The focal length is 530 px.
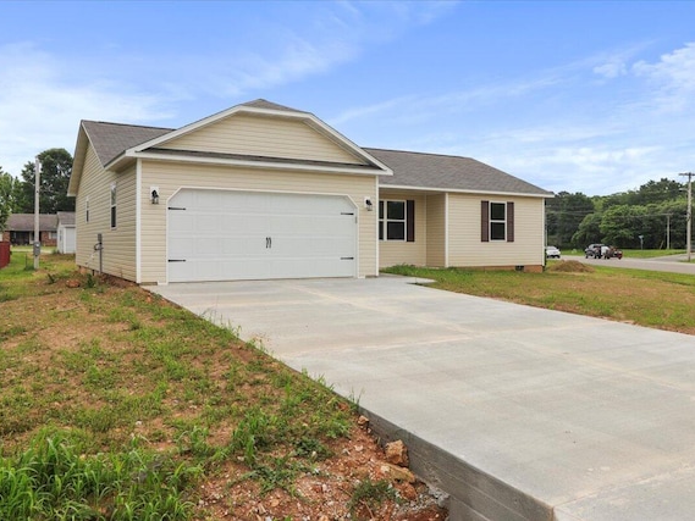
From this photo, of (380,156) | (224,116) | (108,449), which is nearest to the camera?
(108,449)

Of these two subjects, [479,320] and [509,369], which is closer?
[509,369]

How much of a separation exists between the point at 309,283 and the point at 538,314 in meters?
5.45

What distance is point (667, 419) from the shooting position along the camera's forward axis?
148 inches

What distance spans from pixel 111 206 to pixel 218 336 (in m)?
9.33

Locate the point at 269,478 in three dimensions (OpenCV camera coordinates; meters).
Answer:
(-0.44, 1.24, 3.00)

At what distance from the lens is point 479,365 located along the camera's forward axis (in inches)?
206

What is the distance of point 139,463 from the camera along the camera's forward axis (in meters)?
3.00

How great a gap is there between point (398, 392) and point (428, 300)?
5455 millimetres

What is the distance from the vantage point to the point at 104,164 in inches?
537

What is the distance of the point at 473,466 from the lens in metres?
2.91

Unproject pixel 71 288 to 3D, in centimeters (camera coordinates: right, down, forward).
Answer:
(-619, 63, 1195)

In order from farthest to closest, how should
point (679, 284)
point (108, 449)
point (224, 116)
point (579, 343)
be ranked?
1. point (679, 284)
2. point (224, 116)
3. point (579, 343)
4. point (108, 449)

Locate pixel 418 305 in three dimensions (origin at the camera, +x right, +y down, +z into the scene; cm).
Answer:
(122, 78, 906)

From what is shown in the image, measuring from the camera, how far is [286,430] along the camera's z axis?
354cm

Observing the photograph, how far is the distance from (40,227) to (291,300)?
55.0 meters

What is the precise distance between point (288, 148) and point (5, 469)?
1101cm

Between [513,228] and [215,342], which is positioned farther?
[513,228]

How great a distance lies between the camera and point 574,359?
5508mm

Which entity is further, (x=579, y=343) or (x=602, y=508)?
(x=579, y=343)

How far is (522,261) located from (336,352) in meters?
14.6

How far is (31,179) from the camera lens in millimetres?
64307

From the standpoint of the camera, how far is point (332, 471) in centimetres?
317
